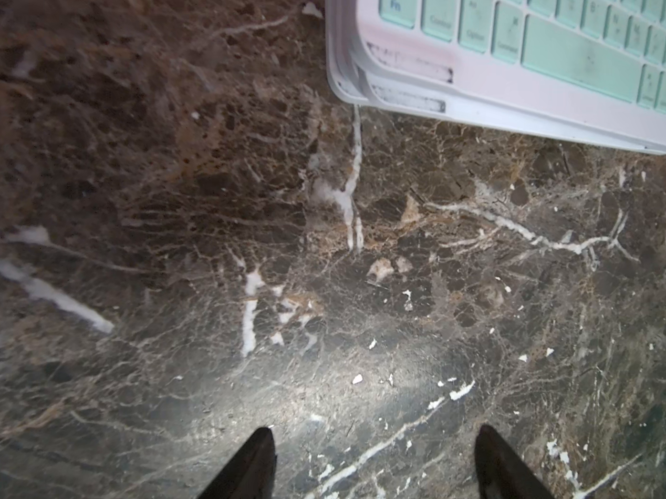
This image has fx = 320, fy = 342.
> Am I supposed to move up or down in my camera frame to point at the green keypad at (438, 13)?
Direction: up.
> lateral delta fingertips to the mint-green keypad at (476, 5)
It's 4.2 cm to the right.
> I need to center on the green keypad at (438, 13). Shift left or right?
For the green keypad at (438, 13), it's right.
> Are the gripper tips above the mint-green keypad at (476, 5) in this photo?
No.
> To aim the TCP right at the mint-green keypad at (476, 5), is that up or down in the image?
That's a move up.
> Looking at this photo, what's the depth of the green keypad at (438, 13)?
Roughly 12.3 cm from the viewpoint.
